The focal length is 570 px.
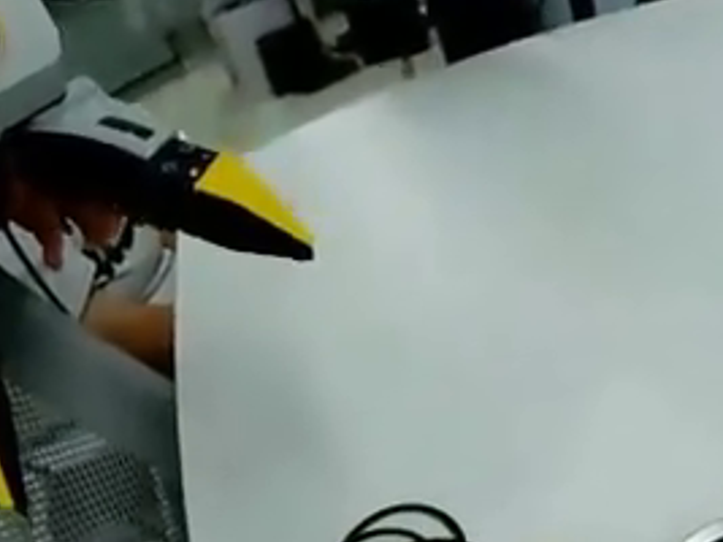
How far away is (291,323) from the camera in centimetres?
28.3

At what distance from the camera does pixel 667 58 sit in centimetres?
41.0

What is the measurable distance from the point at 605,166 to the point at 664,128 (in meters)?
0.060

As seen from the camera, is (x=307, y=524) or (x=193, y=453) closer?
(x=307, y=524)

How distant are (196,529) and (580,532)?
140 mm

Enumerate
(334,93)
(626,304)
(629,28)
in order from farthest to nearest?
1. (334,93)
2. (629,28)
3. (626,304)

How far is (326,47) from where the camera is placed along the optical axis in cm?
367.9

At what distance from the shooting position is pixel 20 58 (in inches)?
7.02

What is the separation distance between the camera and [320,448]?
210 mm

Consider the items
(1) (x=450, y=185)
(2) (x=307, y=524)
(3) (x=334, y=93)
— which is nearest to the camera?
(2) (x=307, y=524)

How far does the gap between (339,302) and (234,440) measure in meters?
0.087

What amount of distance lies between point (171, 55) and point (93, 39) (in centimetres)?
83.6

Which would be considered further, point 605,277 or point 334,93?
point 334,93

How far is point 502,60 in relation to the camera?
0.522 m

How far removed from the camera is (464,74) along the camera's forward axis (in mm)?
517

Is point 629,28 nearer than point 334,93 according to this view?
Yes

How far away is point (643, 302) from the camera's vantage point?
0.682 ft

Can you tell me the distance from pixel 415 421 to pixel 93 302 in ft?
1.667

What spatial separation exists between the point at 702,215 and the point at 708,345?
0.284 feet

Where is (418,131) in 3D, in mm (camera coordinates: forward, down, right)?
(428, -106, 41)

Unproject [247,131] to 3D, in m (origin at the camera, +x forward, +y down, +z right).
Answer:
(3.294, -0.813, -0.691)

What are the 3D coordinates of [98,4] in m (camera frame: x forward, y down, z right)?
(4.635, -2.467, -2.596)

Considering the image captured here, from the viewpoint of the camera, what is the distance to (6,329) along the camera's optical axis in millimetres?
225
